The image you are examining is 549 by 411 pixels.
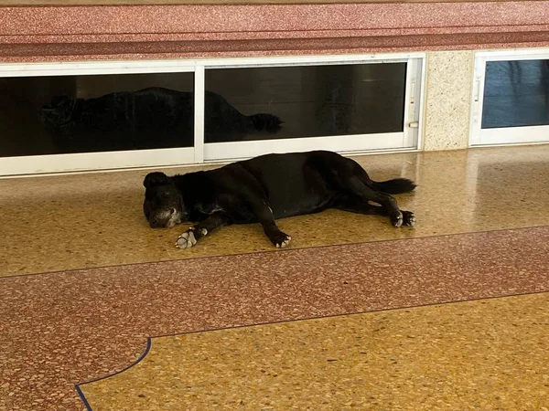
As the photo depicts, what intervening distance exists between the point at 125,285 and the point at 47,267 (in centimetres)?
36

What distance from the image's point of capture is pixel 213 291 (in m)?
3.14

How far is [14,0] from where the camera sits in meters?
4.30

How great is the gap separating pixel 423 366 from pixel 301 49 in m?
2.49

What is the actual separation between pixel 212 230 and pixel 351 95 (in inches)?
62.0

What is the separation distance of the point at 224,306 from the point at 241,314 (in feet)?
0.29

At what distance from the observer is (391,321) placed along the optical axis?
290 centimetres

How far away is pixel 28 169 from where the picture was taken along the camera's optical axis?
448 centimetres

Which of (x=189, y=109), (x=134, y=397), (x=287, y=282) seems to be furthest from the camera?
(x=189, y=109)

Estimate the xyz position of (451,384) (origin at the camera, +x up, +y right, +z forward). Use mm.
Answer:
(-495, 487, 2498)

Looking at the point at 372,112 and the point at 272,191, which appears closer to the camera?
the point at 272,191

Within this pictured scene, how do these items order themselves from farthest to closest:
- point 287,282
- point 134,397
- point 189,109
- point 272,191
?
point 189,109 → point 272,191 → point 287,282 → point 134,397

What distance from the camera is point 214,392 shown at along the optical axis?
2.45 metres

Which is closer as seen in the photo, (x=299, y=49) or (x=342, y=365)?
(x=342, y=365)

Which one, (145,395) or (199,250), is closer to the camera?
(145,395)

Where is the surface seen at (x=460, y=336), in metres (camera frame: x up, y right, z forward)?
(-0.41, 0.58, 2.80)

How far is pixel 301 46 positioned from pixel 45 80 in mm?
1309

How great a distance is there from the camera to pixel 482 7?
4.88 m

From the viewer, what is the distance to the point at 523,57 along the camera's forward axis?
5.20m

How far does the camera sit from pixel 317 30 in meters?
4.64

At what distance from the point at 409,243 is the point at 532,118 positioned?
2055 millimetres

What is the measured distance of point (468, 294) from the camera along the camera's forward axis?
314 cm

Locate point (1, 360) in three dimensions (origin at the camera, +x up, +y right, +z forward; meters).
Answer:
(-0.45, -0.79, 2.62)
